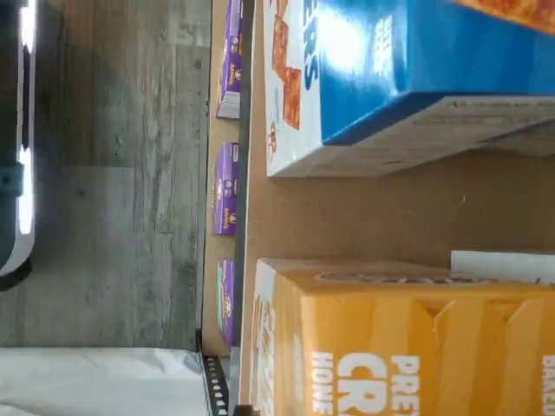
The depth of the spot at pixel (464, 55) is 12.0 centimeters.
The distance from the camera to the spot at pixel (68, 354) is 94.1 centimeters.
The estimated depth of the spot at pixel (173, 397) from the camera is 94.4 centimeters.
The camera's distance to the spot at pixel (216, 394) is greater than its distance to the spot at pixel (353, 165) by 49.5 centimeters.
The distance between the lens and the spot at pixel (166, 374) is 93.5 centimeters.
The depth of the spot at pixel (139, 306) is 100.5 centimeters.
